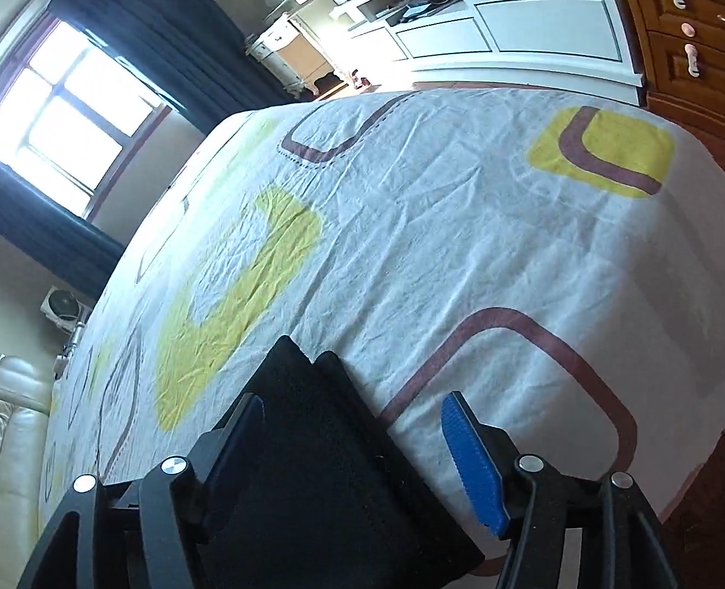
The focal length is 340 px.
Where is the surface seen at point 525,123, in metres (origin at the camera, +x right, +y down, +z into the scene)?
(0.110, -0.116, 0.185)

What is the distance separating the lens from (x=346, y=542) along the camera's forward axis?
4.59 inches

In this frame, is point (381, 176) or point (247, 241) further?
point (247, 241)

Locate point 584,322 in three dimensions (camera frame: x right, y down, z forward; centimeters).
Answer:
(8.8, 1.0, 11.1)

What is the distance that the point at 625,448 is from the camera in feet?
0.288

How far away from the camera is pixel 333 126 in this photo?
378 millimetres

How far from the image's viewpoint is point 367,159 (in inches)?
10.89

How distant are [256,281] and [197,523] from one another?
0.242 meters

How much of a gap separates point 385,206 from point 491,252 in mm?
92

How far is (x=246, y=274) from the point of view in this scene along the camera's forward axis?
299 mm

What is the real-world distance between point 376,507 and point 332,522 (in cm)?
2.4

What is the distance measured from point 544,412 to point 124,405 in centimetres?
49.2

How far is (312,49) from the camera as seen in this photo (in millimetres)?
1783

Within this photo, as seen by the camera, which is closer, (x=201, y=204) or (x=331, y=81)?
(x=201, y=204)

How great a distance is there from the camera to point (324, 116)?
0.425 meters

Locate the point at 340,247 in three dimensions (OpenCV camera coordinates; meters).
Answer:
(-0.015, -0.033, 0.229)

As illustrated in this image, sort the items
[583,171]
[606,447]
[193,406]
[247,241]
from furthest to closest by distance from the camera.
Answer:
[247,241] > [193,406] > [583,171] > [606,447]

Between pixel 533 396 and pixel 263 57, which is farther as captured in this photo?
pixel 263 57

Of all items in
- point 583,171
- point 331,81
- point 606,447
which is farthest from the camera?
point 331,81

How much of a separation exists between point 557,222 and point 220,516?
173 mm

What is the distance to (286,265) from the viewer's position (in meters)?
0.263

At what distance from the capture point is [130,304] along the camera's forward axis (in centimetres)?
62.2

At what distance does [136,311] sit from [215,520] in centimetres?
63.1
